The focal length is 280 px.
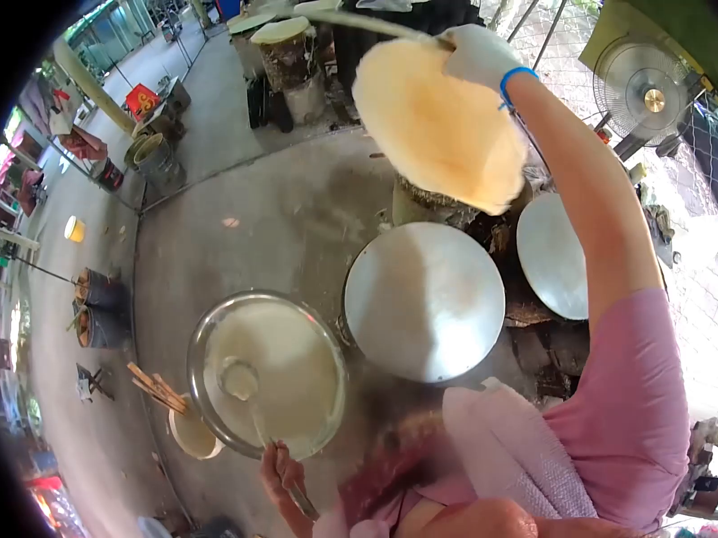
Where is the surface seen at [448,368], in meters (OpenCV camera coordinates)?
(0.205, 0.232, 0.587)

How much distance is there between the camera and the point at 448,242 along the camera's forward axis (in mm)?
666

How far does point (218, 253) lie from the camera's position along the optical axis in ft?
5.346

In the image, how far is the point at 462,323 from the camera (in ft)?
2.005

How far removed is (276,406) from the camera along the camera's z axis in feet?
2.330

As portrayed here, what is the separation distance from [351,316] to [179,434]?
972 mm

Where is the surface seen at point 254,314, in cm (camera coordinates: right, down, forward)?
(-31.3, 13.0, 77.1)

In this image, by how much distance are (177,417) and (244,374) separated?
0.747 m

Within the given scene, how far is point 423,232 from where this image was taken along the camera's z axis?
67.5cm

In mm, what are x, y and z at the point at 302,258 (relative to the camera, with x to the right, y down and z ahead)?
(-312, -58, 1510)

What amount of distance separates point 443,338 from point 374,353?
0.165 m

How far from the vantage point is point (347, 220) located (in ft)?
5.099

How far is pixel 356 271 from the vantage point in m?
0.668

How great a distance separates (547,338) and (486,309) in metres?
0.691

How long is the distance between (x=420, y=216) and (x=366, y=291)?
1.386ft

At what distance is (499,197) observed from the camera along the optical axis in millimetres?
424

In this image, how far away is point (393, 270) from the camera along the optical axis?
653 mm

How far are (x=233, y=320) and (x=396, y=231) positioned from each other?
0.560 meters
